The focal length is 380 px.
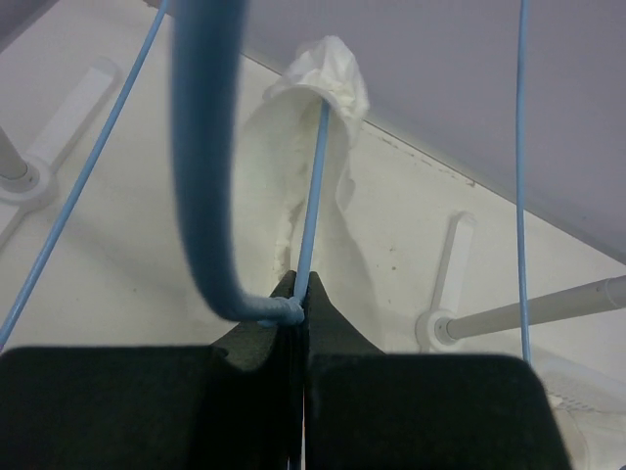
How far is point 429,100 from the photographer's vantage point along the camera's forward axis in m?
0.56

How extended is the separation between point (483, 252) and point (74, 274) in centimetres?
54.6

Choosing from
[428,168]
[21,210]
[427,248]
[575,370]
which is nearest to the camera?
[21,210]

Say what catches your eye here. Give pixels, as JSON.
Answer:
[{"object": "white crinkled skirt", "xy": [328, 78]}, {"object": "hanger", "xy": [318, 166]}]

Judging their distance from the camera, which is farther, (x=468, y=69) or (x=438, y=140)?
(x=438, y=140)

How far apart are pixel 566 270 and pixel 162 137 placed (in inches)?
25.61

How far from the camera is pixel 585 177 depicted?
571 millimetres

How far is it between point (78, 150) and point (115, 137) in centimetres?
4.5

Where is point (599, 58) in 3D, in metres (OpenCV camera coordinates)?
(0.317, -0.204, 0.428)

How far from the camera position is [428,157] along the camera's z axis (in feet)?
2.03

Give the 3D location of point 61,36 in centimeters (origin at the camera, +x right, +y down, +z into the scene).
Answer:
(-34.3, -26.7, 50.0)

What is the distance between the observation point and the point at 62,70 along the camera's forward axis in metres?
0.48

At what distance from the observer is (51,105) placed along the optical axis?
18.28 inches

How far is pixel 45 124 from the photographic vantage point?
1.490 ft

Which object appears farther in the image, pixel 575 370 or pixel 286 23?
pixel 286 23

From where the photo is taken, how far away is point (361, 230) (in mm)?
532

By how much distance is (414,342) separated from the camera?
496 mm

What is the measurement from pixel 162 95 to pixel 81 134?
0.380ft
